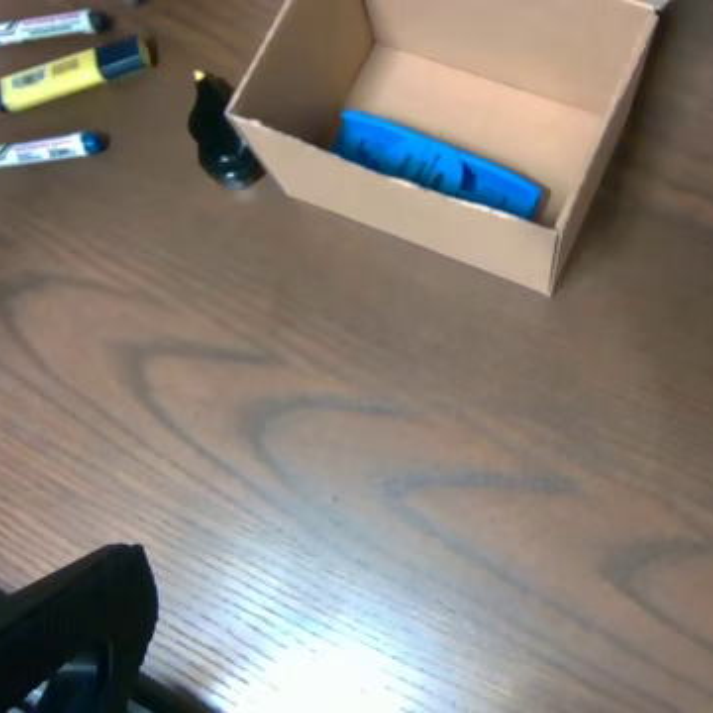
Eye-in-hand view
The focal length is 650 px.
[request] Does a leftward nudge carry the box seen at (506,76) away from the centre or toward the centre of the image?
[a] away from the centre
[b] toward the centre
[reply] [b]
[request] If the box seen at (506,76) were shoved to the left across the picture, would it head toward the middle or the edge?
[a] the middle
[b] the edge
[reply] [a]
